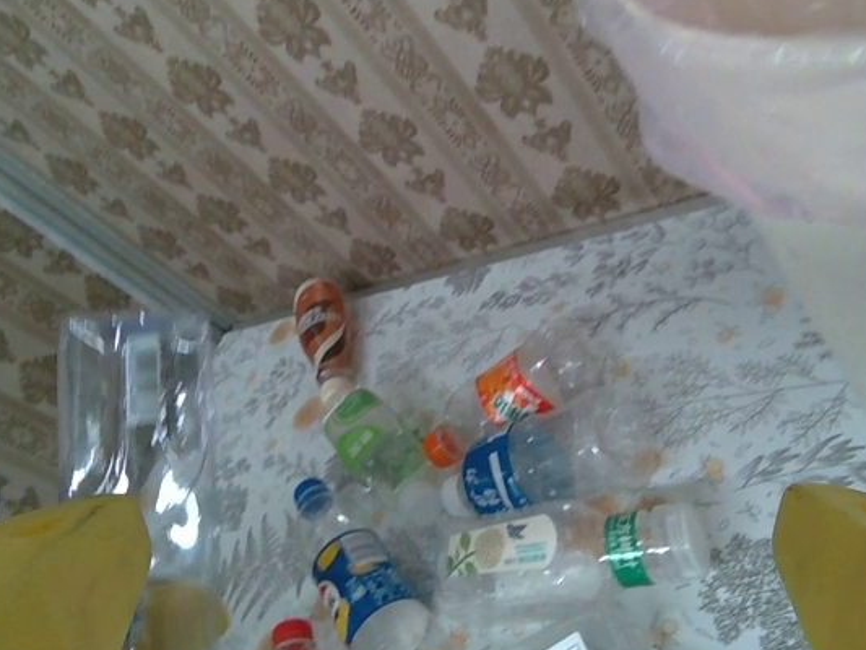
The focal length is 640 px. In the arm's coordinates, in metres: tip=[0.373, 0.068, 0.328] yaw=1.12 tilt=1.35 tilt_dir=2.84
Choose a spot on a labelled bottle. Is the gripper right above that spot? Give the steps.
Labelled bottle: pixel (381, 623)
Where the gripper would land: below the picture
Error right in the picture ≈ -0.232 m
Error up in the picture ≈ 0.117 m
Picture right, in the arm's axes = (cos(yaw), sin(yaw)) = (cos(1.12), sin(1.12)) = (0.436, 0.900)
Picture up, in the arm's axes = (-sin(yaw), cos(yaw)) = (-0.900, 0.436)
Move = error right × picture right + error up × picture up = -0.232 × (0.436, 0.900) + 0.117 × (-0.900, 0.436) = (-0.206, -0.158) m
Goal = tip + move = (0.373, 0.068) + (-0.206, -0.158) = (0.167, -0.090) m
Distance to move = √((-0.206)² + (-0.158)²) = 0.260 m
Lined up (within 0.02 m)? 0.260 ≥ 0.02, so no
